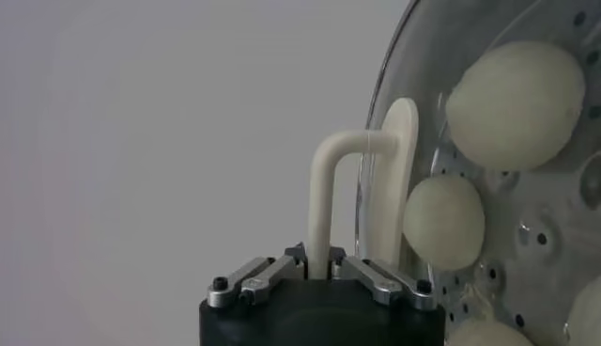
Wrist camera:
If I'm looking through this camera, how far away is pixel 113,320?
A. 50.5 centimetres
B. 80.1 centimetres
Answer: A
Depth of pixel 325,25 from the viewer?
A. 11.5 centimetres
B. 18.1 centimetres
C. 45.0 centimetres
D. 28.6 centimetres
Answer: C
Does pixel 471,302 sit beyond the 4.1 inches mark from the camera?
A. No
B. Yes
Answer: B
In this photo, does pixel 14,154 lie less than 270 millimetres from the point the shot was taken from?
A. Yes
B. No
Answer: B
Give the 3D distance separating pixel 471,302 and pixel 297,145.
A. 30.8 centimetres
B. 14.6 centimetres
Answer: A
